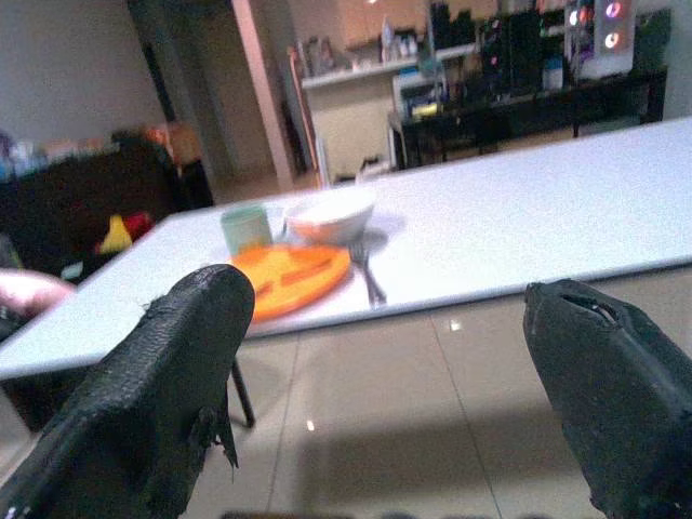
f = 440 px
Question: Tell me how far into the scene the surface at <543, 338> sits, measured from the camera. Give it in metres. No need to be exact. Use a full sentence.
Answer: The camera sees the surface at <543, 338> at a depth of 0.09 m.

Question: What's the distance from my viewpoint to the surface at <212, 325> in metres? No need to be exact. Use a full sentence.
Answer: The camera is separated from the surface at <212, 325> by 0.08 m.

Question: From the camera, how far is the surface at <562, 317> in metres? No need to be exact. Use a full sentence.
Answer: The distance from the camera to the surface at <562, 317> is 0.08 m.

